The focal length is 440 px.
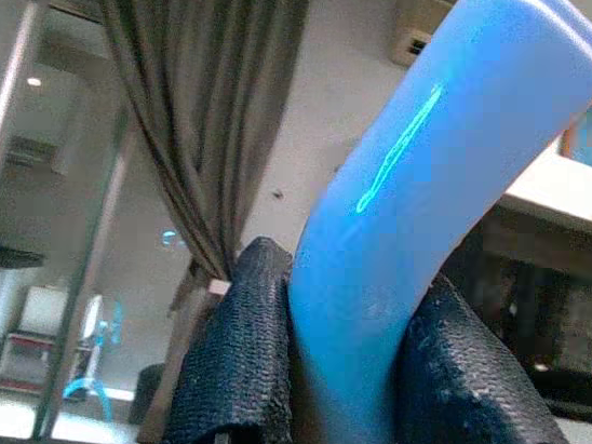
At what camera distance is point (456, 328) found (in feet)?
0.211

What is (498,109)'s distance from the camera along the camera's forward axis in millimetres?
67

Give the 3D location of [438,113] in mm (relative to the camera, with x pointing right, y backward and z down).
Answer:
(21, -65, -16)

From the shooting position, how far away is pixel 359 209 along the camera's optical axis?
0.066 meters

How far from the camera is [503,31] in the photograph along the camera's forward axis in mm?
62

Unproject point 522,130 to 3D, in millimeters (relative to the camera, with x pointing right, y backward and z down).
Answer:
(35, -68, -14)

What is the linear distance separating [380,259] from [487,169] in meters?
0.023

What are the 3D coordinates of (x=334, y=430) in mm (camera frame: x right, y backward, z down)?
(7, -77, 37)

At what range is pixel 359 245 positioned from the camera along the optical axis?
0.219 feet

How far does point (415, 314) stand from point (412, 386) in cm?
1.1

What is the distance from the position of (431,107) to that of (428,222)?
1.7 centimetres

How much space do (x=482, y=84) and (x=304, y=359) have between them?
0.165 ft

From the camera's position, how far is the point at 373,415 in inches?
2.86

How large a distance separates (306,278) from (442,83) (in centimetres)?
3.5

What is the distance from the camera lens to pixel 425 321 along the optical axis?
0.220 feet

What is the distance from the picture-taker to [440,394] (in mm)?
60

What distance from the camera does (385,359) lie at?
0.227 feet
